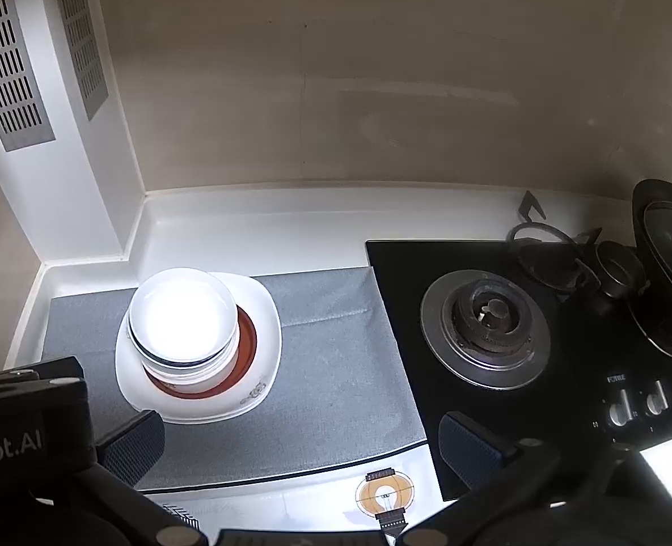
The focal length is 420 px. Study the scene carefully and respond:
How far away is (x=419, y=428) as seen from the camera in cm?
47.4

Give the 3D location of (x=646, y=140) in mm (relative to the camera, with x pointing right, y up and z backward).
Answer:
(639, 288, -664)

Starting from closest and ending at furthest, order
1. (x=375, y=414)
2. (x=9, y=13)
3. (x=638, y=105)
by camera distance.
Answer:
(x=9, y=13)
(x=375, y=414)
(x=638, y=105)

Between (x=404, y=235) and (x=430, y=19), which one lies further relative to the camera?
(x=404, y=235)

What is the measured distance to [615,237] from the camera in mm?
754

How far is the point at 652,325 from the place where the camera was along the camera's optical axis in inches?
24.02

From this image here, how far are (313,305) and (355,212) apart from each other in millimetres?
217

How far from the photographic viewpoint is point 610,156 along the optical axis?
0.697 m

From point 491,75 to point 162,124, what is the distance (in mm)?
502

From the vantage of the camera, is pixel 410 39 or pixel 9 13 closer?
pixel 9 13

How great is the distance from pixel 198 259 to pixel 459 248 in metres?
0.424

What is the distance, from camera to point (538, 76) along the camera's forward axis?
1.871ft

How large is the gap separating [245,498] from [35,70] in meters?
0.528

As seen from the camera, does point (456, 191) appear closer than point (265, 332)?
No

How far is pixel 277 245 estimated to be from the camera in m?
0.669

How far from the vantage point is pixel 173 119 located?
56.9cm

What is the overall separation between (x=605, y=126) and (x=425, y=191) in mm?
385

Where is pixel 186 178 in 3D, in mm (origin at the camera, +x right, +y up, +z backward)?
(-242, 158, -654)

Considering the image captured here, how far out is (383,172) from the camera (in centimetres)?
69.6

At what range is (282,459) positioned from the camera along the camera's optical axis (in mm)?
440

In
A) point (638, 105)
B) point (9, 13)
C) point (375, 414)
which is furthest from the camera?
point (638, 105)

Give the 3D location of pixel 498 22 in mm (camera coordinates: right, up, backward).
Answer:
(237, 365, -501)

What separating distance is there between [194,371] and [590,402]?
0.540 m
